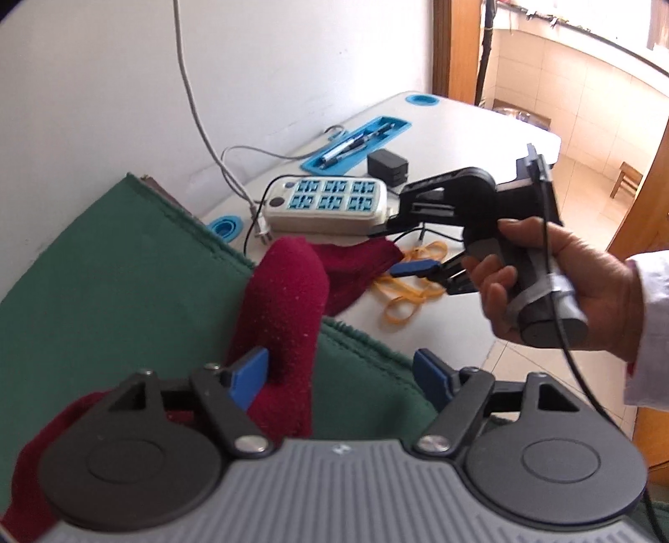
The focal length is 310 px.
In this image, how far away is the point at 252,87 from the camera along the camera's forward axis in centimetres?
44.1

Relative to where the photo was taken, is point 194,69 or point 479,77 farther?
point 479,77

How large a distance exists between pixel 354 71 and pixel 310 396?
686 mm

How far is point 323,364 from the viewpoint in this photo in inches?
6.50

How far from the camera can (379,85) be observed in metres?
0.66

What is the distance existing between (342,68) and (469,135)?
309mm

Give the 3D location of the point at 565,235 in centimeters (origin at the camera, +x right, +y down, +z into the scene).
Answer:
(15.8, -3.0, 16.8)

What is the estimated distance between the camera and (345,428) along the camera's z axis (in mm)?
141

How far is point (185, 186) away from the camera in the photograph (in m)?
0.45

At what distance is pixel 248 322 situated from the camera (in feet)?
0.55

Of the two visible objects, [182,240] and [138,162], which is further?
[138,162]

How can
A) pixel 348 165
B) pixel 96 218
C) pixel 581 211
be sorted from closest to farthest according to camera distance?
pixel 96 218 → pixel 348 165 → pixel 581 211

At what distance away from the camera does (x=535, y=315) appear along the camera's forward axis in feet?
0.51

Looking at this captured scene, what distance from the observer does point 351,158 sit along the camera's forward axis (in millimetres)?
535

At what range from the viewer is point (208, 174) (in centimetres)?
47.4

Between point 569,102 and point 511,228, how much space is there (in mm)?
2078

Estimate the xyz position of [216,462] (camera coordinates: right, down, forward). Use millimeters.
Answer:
(-25, 38, 52)

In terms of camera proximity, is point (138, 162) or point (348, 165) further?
point (348, 165)

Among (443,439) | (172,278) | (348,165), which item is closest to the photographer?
(443,439)

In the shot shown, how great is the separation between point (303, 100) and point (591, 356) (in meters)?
1.23

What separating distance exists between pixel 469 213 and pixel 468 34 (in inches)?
37.87

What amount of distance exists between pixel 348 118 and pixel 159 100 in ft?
1.44

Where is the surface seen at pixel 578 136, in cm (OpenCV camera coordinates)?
(161.1, -95.6, 141.2)
